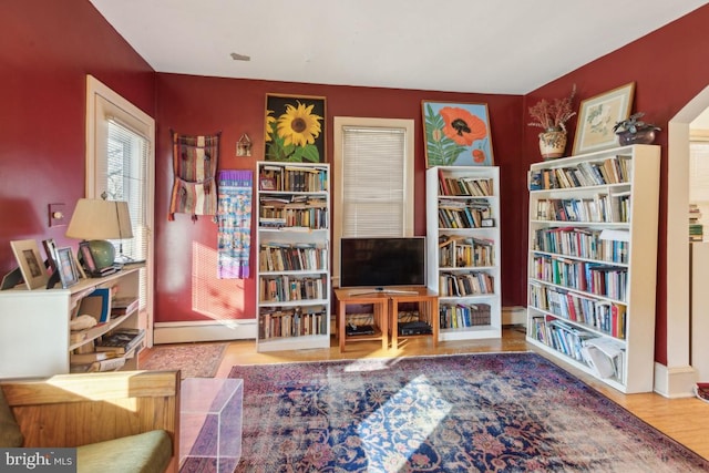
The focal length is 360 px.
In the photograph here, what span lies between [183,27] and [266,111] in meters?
1.16

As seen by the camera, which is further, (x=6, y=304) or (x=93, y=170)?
(x=93, y=170)

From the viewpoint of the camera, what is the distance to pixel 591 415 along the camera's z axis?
2.38m

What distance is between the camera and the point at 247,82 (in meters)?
3.83

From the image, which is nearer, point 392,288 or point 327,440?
point 327,440

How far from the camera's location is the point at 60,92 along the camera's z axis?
2176 millimetres

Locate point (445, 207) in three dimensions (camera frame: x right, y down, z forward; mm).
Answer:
(1001, -315, 3930)

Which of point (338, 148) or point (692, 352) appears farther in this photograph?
point (338, 148)

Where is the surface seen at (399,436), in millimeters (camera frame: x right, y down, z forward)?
(267, 1192, 2133)

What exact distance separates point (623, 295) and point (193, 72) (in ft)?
14.4

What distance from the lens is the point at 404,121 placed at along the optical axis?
13.5 feet

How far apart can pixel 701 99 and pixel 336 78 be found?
118 inches

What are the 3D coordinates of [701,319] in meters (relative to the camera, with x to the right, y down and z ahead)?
(2.63, 0.63, 2.72)

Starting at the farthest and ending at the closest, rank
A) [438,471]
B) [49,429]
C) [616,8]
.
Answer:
[616,8]
[438,471]
[49,429]

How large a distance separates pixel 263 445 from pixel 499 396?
168 cm

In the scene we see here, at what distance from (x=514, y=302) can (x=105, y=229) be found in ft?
13.8

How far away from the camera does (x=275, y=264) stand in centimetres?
364

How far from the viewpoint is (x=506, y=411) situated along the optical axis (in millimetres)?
2420

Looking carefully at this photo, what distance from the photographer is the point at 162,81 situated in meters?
3.69

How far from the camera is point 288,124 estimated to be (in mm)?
3881

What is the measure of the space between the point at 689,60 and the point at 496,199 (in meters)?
1.83

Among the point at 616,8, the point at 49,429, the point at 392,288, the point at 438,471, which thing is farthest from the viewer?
the point at 392,288

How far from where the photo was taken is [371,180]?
4.10 m
